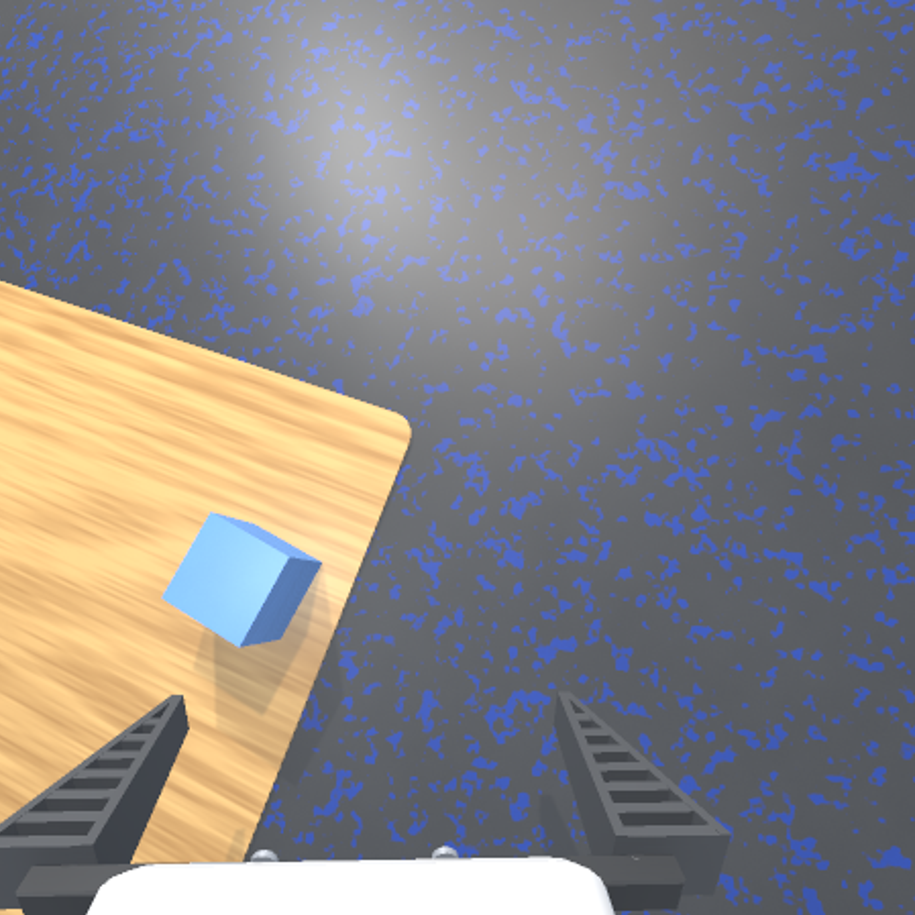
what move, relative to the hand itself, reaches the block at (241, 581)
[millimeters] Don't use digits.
Forty-seven millimetres to the left, sixteen millimetres up, forty-four millimetres forward
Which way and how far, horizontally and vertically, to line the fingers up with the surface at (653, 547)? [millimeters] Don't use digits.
One hundred one millimetres to the right, twenty millimetres up
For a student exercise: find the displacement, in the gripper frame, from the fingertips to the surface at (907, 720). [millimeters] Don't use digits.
One hundred seventy-five millimetres to the right, twenty-three millimetres down, sixteen millimetres forward
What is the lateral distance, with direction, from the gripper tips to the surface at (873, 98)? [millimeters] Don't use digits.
Two hundred one millimetres to the right
